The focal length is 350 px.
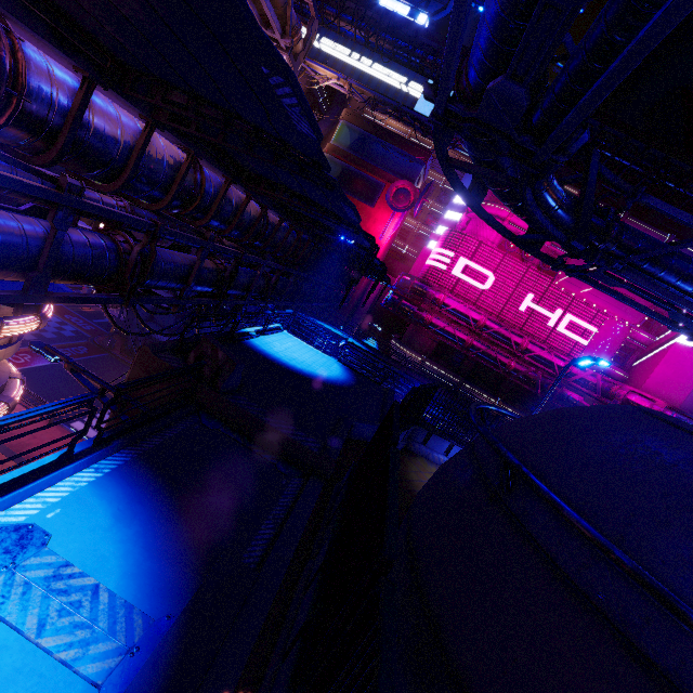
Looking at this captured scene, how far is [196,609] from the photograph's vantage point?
3988 mm

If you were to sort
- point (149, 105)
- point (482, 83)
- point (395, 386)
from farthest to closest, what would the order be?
1. point (395, 386)
2. point (149, 105)
3. point (482, 83)

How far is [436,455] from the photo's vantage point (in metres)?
13.5

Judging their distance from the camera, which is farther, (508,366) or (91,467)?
(508,366)

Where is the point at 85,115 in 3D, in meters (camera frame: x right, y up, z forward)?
(-4.88, 4.31, 6.46)

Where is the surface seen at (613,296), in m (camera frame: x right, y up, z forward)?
(9.10, 1.72, 11.81)

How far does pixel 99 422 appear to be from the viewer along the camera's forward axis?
5766mm

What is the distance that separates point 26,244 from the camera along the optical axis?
6.80 meters

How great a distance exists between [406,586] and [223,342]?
9499 mm

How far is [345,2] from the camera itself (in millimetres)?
41812

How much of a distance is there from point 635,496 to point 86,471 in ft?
24.7

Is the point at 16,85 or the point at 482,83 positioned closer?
the point at 16,85

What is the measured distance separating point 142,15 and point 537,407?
44.9ft

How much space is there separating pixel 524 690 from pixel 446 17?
326 ft

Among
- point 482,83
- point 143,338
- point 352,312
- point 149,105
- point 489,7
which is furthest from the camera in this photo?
point 352,312

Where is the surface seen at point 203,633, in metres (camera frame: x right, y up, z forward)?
(-1.57, -3.15, 3.79)

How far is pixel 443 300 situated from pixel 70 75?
35.1 meters

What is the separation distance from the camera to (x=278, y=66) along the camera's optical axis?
129 inches

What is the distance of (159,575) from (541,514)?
499 cm

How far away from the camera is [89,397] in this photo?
5160 millimetres

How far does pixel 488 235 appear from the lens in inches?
1545

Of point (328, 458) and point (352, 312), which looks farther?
point (352, 312)

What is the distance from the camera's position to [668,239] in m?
35.6
